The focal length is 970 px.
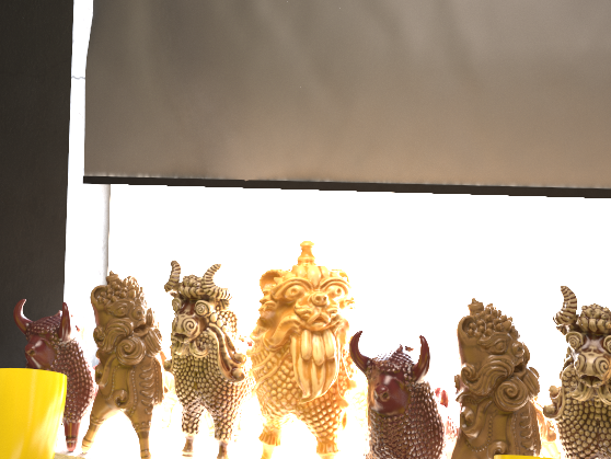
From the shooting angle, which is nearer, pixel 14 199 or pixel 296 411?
pixel 296 411

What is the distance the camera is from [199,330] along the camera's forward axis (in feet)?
8.86

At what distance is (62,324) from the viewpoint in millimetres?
2832

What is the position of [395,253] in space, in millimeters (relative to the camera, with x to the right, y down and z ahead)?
(316, 81, 3444)

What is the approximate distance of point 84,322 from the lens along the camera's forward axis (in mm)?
3803

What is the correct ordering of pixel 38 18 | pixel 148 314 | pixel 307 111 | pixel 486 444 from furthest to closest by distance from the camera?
pixel 38 18, pixel 307 111, pixel 148 314, pixel 486 444

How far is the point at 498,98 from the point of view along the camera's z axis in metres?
2.98

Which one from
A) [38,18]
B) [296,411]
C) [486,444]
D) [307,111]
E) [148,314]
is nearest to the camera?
[486,444]

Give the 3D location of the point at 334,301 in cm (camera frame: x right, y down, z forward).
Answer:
(7, 18, 255)

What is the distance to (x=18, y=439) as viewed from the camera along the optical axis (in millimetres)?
2268

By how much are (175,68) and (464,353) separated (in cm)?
161

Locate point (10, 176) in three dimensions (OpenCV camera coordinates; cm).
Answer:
(-115, -20, 375)

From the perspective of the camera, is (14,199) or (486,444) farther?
(14,199)

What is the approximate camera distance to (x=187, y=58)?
3.40 m

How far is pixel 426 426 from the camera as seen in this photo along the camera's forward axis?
248 centimetres

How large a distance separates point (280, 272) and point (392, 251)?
0.94 m

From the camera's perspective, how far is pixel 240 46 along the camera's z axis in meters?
3.30

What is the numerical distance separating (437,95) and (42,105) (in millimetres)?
1565

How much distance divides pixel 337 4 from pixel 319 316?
118cm

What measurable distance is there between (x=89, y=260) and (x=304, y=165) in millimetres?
1053

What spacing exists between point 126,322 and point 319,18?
1.19 m

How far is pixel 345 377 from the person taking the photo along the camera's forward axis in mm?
2615
